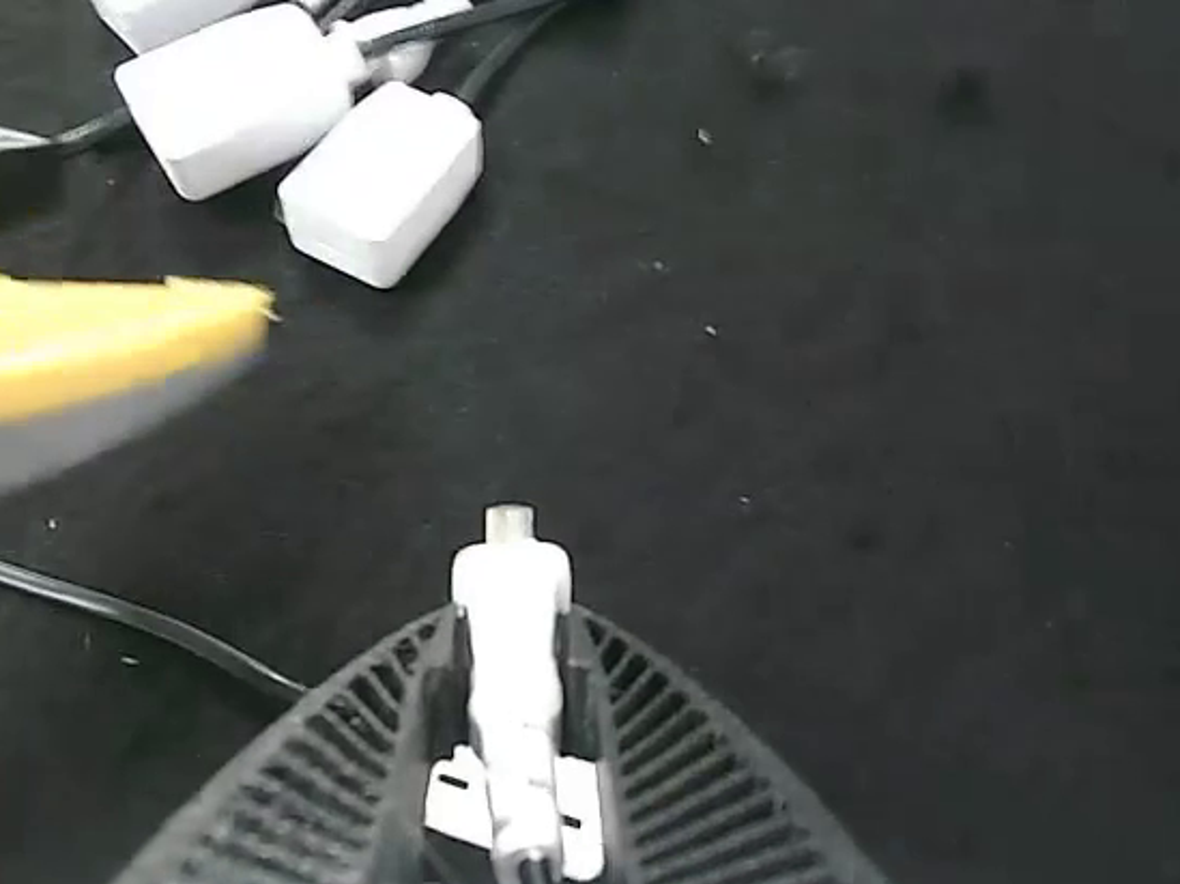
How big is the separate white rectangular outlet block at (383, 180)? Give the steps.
True span: about 5.1 cm
Edge pixels: (318, 259), (452, 97)
Span in the image = sqrt((452 - 318)^2 + (259 - 97)^2) = 210 px
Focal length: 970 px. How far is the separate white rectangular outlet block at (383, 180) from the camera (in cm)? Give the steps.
Depth = focal length * true span / span in the image = 970 * 5.1 / 210 = 23.6 cm
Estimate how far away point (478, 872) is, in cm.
18.6
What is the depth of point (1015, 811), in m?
0.190
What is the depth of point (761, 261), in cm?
24.3
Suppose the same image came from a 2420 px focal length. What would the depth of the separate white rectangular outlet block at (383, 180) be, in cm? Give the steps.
Depth = focal length * true span / span in the image = 2420 * 5.1 / 210 = 58.8 cm
